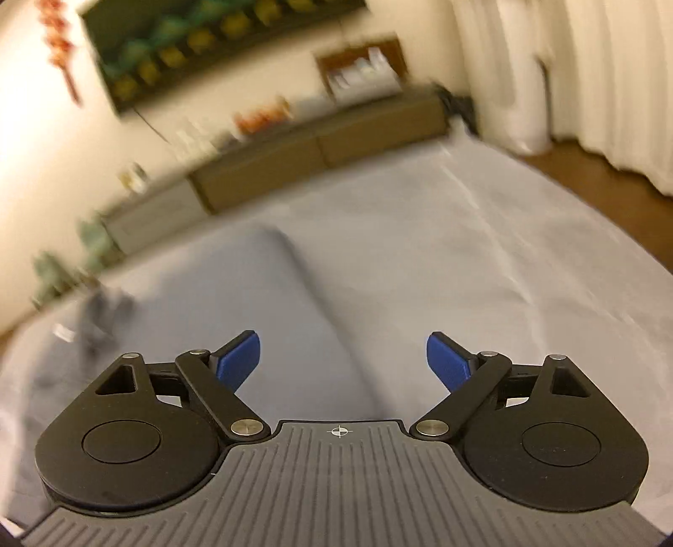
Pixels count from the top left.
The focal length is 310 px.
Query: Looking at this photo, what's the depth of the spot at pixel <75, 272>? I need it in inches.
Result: I'd say 53.7 in.
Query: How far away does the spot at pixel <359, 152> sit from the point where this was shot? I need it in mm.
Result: Maybe 1248 mm.
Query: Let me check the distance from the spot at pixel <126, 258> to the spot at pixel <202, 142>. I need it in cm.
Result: Somewhere around 74.5 cm.
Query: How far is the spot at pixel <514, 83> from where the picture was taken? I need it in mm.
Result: Roughly 1101 mm from the viewpoint.
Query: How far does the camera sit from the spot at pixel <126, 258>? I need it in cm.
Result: 139.1 cm or so.
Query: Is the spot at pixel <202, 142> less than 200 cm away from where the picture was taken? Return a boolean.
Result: True
